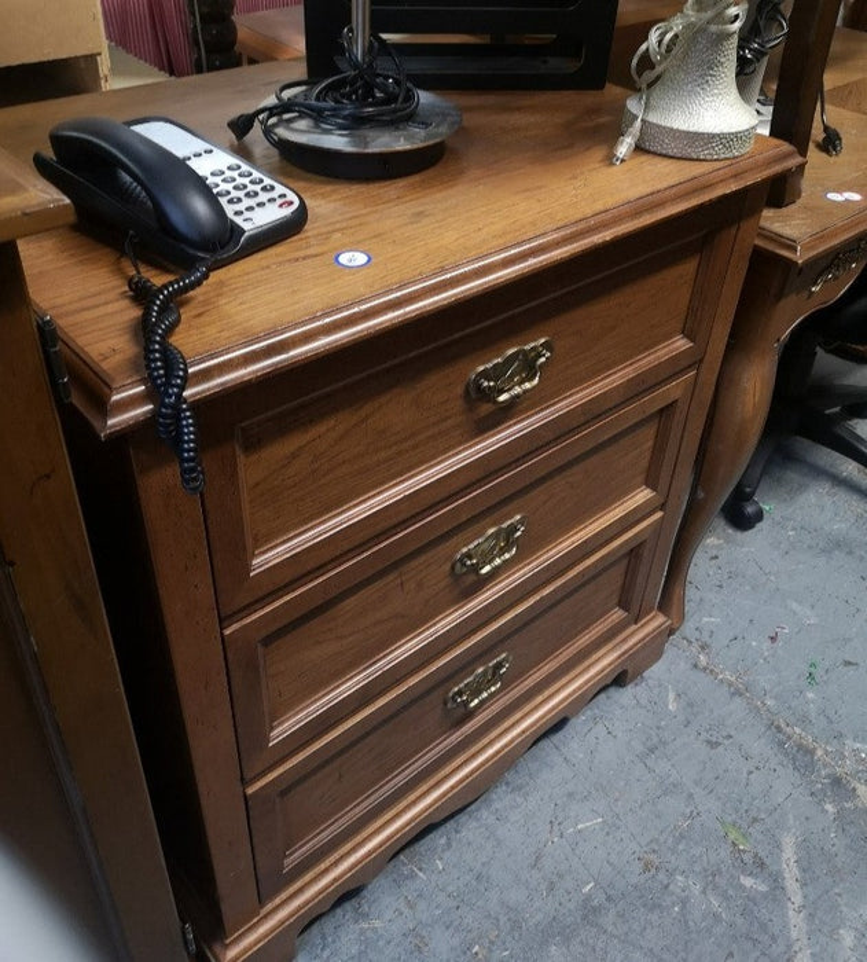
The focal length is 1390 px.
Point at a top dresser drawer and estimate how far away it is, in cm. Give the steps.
Location: (437, 410)
Edge pixels: (210, 525), (701, 270)
Apparent size = sqrt((701 - 210)^2 + (525 - 270)^2) = 553 px
True size ≈ 45.9 cm
Distance = focal length * true size / apparent size = 1390 * 45.9 / 553 = 115.4 cm
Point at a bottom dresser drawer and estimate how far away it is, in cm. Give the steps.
Location: (441, 712)
Edge pixels: (256, 852), (656, 531)
Apparent size = sqrt((656 - 256)^2 + (852 - 531)^2) = 513 px
True size ≈ 53.1 cm
Distance = focal length * true size / apparent size = 1390 * 53.1 / 513 = 143.9 cm
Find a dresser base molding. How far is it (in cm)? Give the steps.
Location: (429, 801)
Edge pixels: (210, 958), (668, 624)
Apparent size = sqrt((668 - 210)^2 + (958 - 624)^2) = 567 px
True size ≈ 61.1 cm
Distance = focal length * true size / apparent size = 1390 * 61.1 / 567 = 149.8 cm
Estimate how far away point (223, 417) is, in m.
1.01
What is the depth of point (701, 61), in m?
1.23
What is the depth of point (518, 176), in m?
1.19
